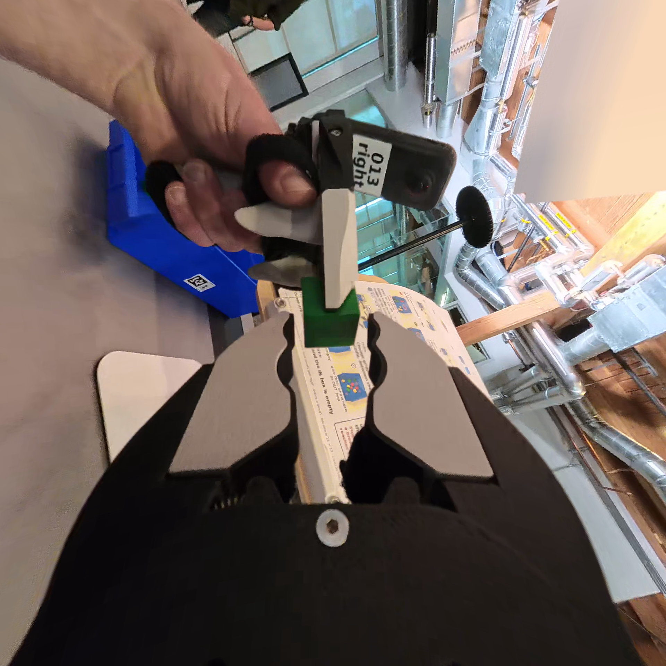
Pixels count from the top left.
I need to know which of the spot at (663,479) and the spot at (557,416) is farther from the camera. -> The spot at (557,416)
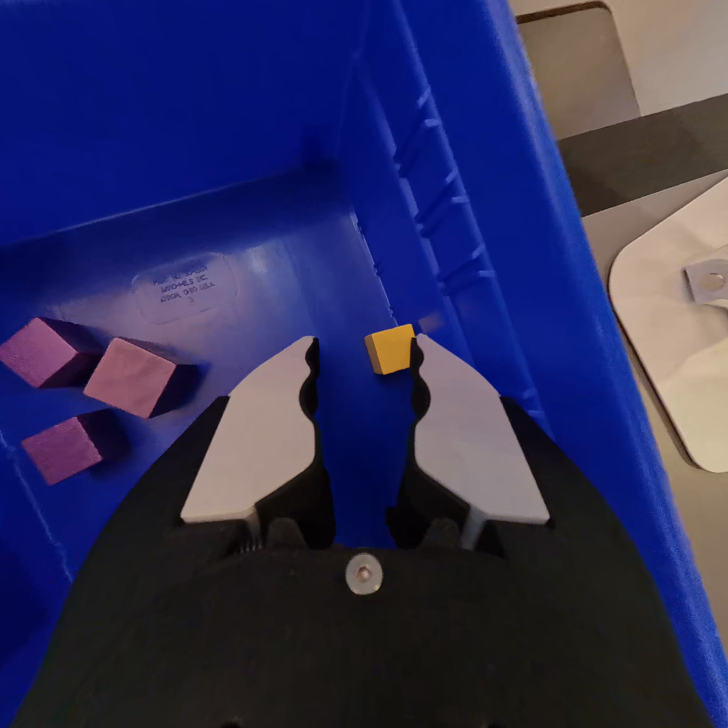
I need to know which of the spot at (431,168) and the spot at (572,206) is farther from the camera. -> The spot at (431,168)
